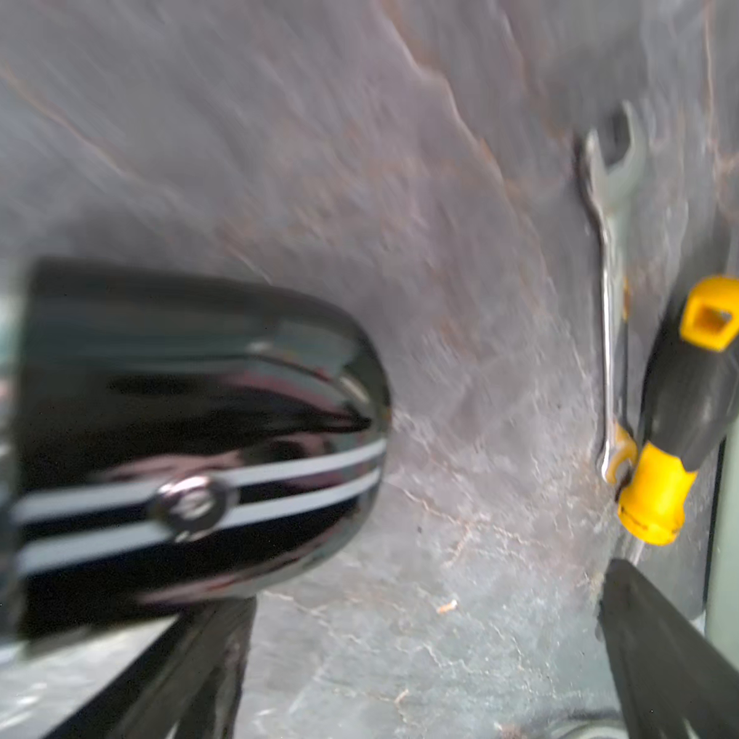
[INFO] Cam-frame fingertip up/down to face the wrench at pixel (612, 186): up
[INFO] the wrench at pixel (612, 186) lateral side vs the fingertips: right
[INFO] gripper advance to level with the wrench at pixel (612, 186): 7cm
